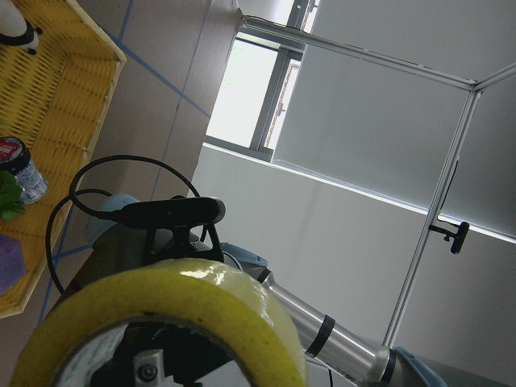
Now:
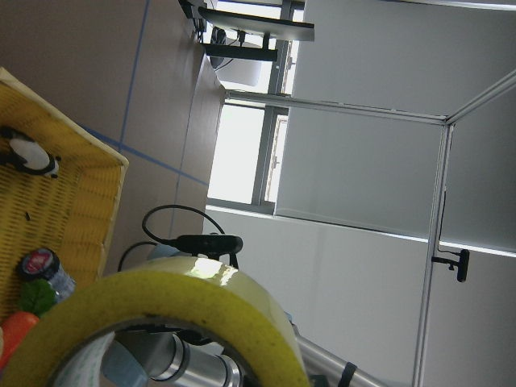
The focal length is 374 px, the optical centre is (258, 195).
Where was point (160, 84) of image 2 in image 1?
out of view
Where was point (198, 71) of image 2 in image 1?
out of view
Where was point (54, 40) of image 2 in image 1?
out of view
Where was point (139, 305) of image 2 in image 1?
on the gripper
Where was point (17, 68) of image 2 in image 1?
out of view
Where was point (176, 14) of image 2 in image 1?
out of view
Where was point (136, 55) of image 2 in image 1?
out of view
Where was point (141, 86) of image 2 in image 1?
out of view
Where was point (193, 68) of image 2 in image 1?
out of view
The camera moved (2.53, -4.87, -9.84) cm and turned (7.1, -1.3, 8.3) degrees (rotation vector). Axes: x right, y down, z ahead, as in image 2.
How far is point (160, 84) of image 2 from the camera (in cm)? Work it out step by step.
Same point in image 1: out of view, so can't triangulate
Estimated depth ~ 89.4 cm
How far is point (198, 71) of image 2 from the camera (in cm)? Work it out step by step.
Same point in image 1: out of view, so can't triangulate
Estimated depth ~ 115.0 cm
